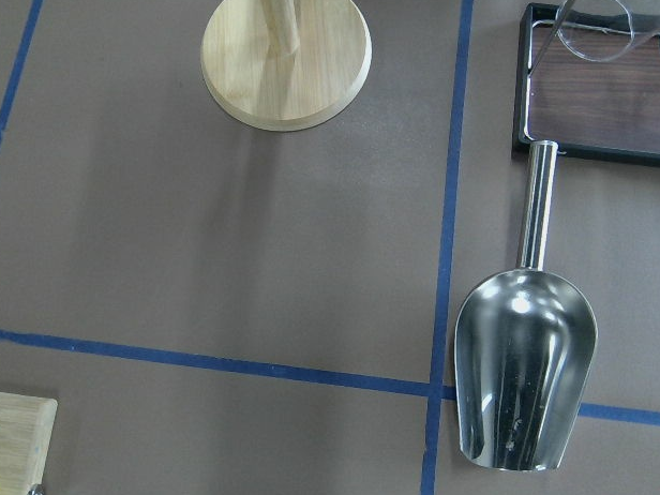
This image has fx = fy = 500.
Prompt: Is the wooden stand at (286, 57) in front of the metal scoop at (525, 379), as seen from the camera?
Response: no

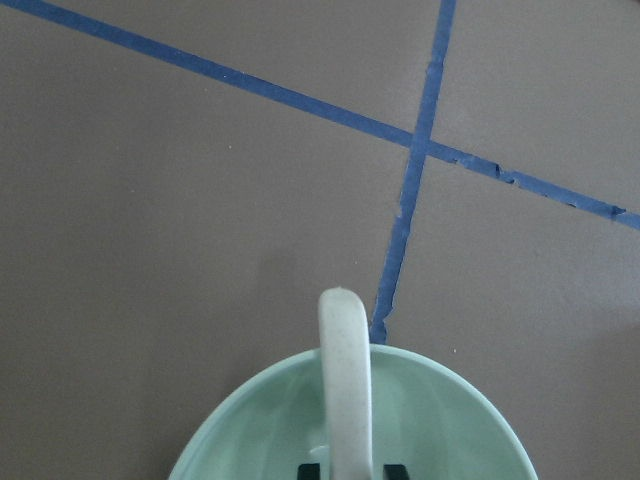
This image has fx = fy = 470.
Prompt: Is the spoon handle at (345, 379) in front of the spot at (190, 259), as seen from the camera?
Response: yes

